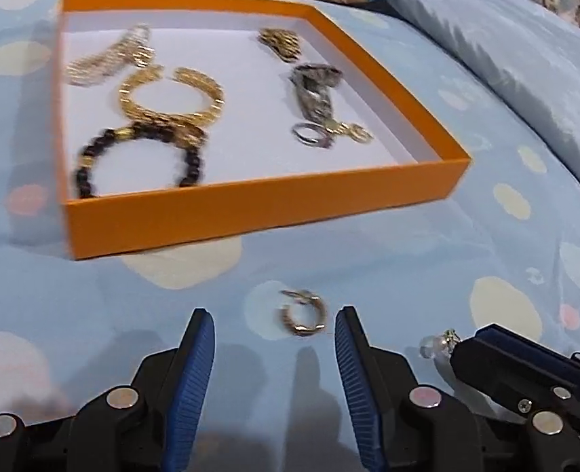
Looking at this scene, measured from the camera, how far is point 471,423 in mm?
70

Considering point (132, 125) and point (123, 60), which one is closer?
point (132, 125)

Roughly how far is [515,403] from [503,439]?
0.211 feet

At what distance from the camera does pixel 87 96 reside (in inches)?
8.03

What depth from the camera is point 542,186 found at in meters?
0.294

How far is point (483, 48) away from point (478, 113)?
4.60 inches

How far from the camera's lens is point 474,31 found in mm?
419

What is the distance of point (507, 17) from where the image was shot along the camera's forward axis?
56.7 centimetres

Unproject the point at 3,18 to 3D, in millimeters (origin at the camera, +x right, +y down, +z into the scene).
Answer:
(-223, -166, 236)

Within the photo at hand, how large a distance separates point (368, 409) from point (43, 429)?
0.069 metres

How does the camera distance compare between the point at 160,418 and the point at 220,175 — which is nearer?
the point at 160,418

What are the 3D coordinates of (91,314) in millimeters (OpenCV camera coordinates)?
(-70, 29, 136)

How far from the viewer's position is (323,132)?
0.798 ft

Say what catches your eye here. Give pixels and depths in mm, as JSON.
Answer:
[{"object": "gold earring", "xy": [304, 312], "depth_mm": 163}]

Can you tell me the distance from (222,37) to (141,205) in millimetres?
209

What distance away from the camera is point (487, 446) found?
7.0 centimetres

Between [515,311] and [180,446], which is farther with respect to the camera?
[515,311]

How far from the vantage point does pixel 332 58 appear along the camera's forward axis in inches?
12.01
